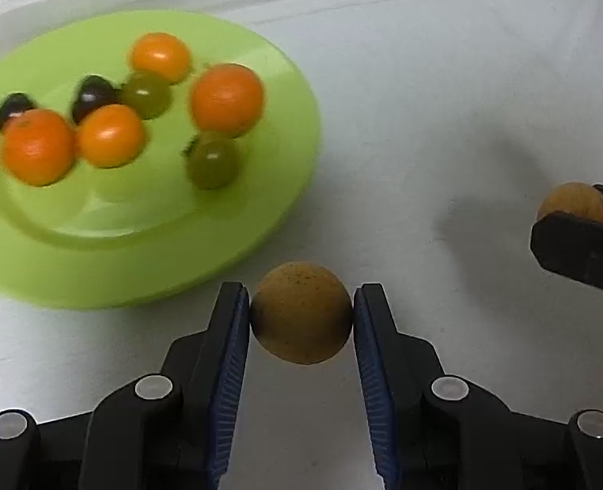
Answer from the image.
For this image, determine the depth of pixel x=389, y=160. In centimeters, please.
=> It's 26.4 centimeters away.
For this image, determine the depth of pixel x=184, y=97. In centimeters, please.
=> It's 26.8 centimeters away.
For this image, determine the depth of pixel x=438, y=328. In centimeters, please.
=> It's 21.0 centimeters away.
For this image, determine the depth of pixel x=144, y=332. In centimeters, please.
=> It's 19.7 centimeters away.
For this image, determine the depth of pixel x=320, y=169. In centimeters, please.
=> It's 25.5 centimeters away.
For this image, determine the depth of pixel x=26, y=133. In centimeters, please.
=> It's 20.5 centimeters away.
